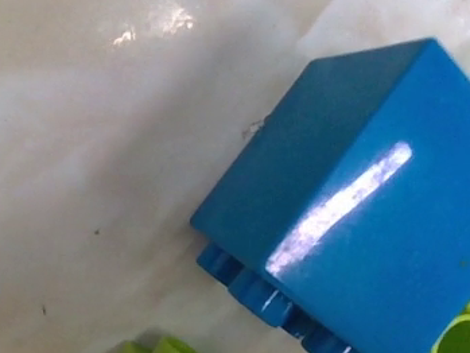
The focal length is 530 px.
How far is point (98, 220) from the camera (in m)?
0.09
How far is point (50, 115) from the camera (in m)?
0.09
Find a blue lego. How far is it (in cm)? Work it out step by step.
Position in the image: (364, 214)
Endpoints: (278, 326), (467, 79)
Apparent size = sqrt((467 - 278)^2 + (326 - 79)^2) = 311 px
Real size ≈ 4.2 cm
Depth = focal length * real size / apparent size = 530 * 4.2 / 311 = 7.2 cm
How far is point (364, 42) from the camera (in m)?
0.10
